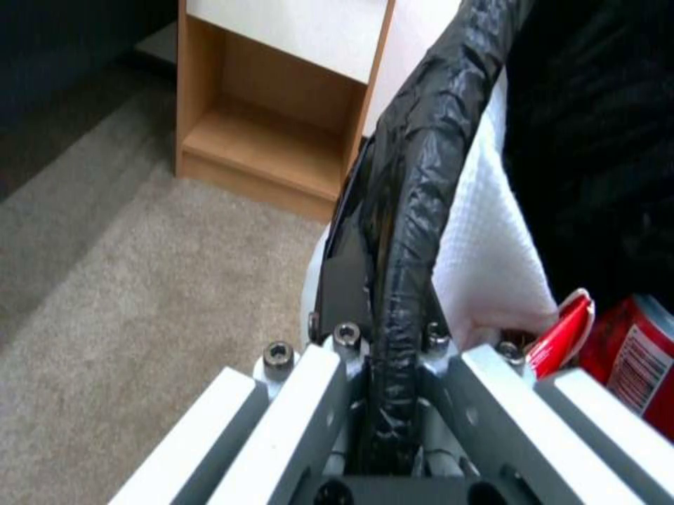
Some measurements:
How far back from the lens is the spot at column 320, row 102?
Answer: ~0.975 m
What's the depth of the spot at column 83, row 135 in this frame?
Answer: ~0.764 m
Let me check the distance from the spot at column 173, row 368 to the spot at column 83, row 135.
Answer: ~0.538 m
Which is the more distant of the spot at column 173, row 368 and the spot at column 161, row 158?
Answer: the spot at column 161, row 158
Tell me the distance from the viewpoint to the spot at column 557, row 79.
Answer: ~0.164 m
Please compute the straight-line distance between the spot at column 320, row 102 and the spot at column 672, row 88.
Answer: ~0.890 m
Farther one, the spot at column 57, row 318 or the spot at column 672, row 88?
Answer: the spot at column 57, row 318
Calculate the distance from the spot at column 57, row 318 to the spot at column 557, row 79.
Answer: ~0.620 m
